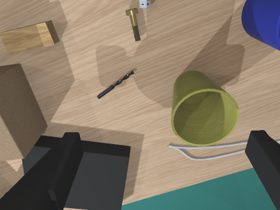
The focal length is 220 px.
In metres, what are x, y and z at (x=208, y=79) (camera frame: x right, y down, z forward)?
(0.088, -0.032, 0.272)

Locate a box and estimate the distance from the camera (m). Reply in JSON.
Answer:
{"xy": [0, 114], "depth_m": 0.269}

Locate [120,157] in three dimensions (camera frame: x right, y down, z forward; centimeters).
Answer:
(-3.3, 8.7, 36.2)

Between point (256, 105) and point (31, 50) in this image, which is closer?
point (31, 50)

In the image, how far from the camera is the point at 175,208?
59.29 inches

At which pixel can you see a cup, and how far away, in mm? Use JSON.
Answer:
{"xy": [202, 110], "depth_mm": 316}

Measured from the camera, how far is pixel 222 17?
278 millimetres

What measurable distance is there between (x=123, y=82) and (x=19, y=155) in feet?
0.568

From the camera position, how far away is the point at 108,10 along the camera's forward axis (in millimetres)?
280

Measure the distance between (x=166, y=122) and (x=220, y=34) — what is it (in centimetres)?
15.9

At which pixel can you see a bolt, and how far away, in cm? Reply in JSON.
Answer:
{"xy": [133, 22], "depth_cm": 27.5}

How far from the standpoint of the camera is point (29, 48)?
287 millimetres

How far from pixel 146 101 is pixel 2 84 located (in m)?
0.194

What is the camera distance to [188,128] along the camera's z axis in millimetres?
288

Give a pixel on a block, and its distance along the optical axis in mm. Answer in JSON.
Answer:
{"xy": [29, 37], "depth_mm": 281}

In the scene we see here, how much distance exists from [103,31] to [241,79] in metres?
0.212

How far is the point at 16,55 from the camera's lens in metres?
0.313

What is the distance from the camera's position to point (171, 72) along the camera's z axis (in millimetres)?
317

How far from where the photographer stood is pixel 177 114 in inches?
11.54
